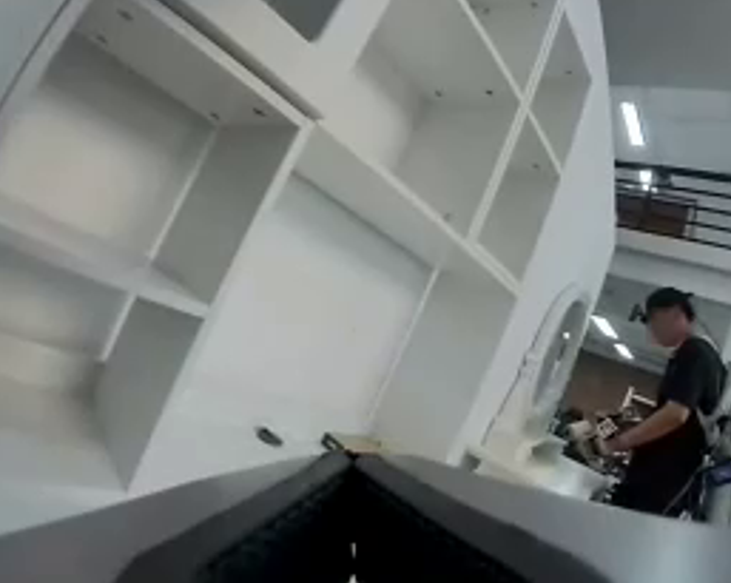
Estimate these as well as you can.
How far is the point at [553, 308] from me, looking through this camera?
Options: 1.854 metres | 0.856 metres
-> 1.854 metres
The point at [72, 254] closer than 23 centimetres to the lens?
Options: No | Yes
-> No
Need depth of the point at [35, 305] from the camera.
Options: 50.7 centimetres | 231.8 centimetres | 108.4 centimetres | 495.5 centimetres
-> 50.7 centimetres
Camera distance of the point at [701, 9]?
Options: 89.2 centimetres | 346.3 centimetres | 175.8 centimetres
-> 346.3 centimetres
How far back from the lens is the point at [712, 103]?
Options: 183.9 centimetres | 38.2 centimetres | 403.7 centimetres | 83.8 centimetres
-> 403.7 centimetres
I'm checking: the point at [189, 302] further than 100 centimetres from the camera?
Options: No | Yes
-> No
